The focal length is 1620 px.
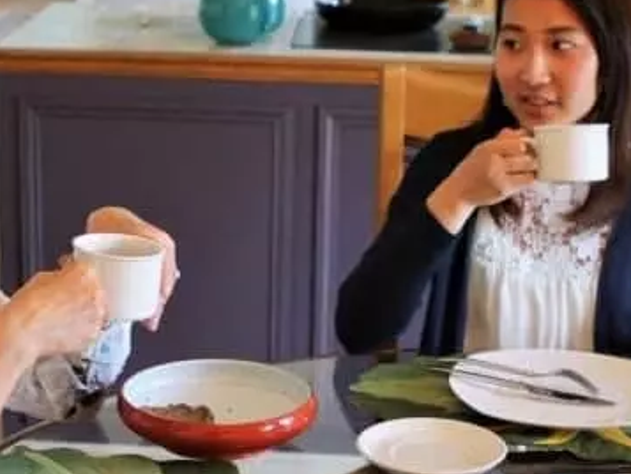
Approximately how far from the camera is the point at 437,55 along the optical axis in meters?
3.17

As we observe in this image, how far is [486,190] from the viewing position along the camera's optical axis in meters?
1.91

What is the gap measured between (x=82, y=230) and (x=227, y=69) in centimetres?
44

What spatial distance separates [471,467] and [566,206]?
2.05ft

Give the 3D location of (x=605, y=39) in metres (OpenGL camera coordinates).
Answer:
(0.36, 0.24, -2.04)

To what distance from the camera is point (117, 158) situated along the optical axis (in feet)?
10.5

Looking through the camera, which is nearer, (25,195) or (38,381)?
(38,381)

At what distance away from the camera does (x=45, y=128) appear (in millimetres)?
3180

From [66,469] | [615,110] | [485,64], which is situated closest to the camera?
[66,469]

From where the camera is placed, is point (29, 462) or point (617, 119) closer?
point (29, 462)

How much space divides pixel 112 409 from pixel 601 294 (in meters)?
0.70

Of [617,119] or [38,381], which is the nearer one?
[38,381]

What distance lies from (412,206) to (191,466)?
63cm

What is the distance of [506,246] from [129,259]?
78cm

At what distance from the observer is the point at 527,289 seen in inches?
82.3

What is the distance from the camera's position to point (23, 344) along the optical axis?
1370 mm

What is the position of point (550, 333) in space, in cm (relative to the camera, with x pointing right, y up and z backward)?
(30, -12, -209)

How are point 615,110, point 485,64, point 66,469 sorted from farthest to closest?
point 485,64, point 615,110, point 66,469

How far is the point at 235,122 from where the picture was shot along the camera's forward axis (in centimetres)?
317

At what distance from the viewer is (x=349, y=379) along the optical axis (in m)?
1.82

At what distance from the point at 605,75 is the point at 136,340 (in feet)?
4.77

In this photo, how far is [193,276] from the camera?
10.7 feet

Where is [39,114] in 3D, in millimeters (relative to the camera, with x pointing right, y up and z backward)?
(-541, 241, -3169)
